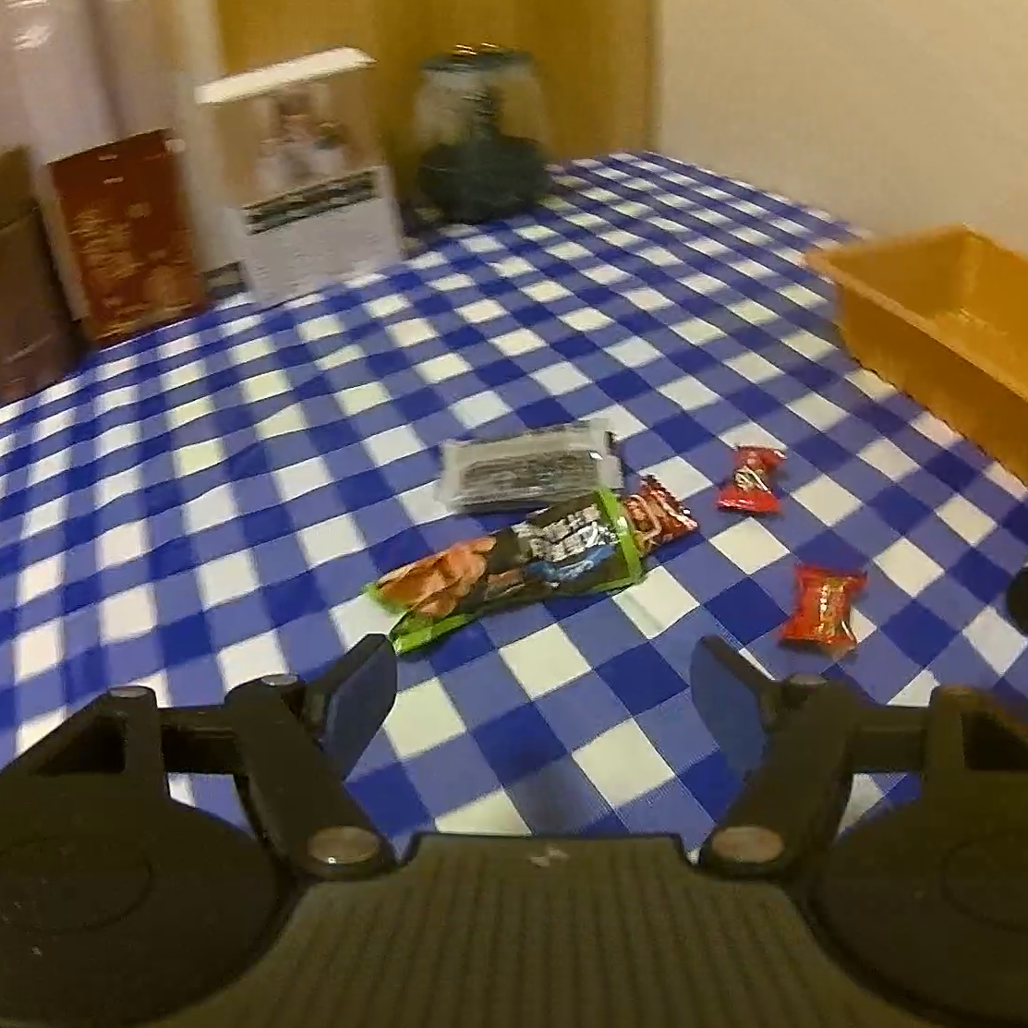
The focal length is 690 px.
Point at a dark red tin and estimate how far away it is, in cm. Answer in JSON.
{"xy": [126, 234], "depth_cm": 45.0}
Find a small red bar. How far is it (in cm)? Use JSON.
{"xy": [659, 514], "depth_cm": 31.0}
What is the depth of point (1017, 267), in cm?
42.4
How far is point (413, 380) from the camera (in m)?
0.428
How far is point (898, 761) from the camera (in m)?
0.081
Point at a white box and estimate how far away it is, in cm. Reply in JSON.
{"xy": [311, 174], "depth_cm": 47.9}
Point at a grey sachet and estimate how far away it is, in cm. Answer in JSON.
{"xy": [526, 474], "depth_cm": 32.7}
